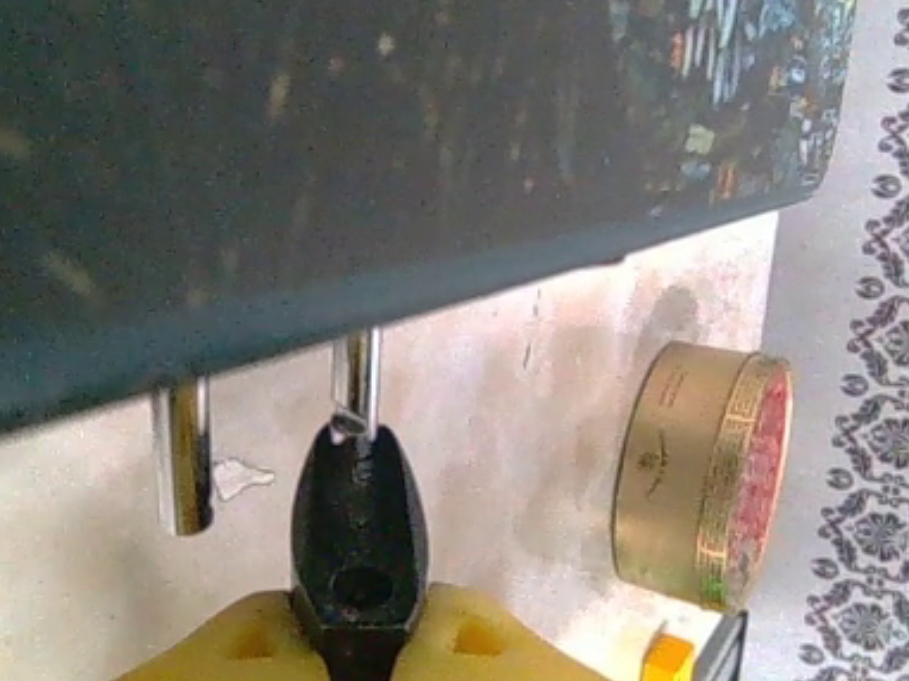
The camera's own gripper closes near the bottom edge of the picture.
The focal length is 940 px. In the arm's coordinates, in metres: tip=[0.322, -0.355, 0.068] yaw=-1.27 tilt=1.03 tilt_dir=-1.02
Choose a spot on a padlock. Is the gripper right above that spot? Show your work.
Padlock: at (362, 539)
Spot straight below the gripper: (28, 530)
Error right in the image ~ -0.003 m
Error up in the image ~ 0.014 m
Image right, in the arm's axes = (cos(yaw), sin(yaw)) = (cos(-1.27), sin(-1.27)) = (0.296, -0.955)
Image up, in the arm's axes = (-sin(yaw), cos(yaw)) = (0.955, 0.296)
Move = error right * image right + error up * image up = -0.003 * (0.296, -0.955) + 0.014 * (0.955, 0.296) = (0.012, 0.007) m
Goal = tip + move = (0.322, -0.355) + (0.012, 0.007) = (0.334, -0.348) m
Length of the move = sqrt(0.012**2 + 0.007**2) = 0.014 m
Lined up (within 0.02 m)? 0.014 < 0.02, so yes
